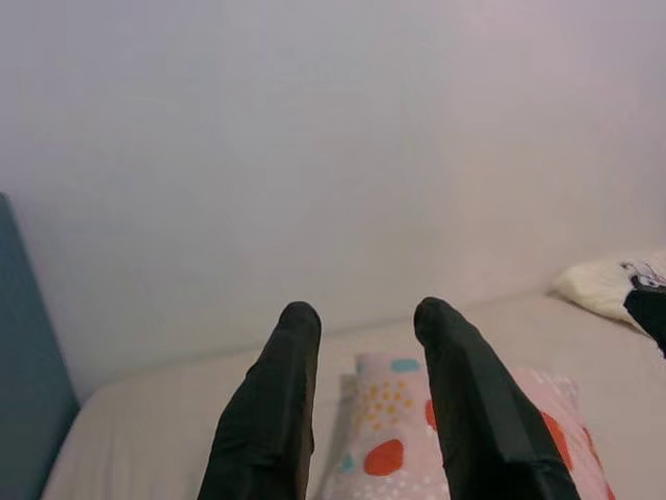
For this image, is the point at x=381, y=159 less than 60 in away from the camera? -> yes
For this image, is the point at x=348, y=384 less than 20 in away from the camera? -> no
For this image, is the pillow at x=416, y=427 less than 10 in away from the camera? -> no
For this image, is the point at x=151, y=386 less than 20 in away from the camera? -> no
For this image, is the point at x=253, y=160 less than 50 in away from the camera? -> yes
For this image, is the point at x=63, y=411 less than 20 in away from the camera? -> no
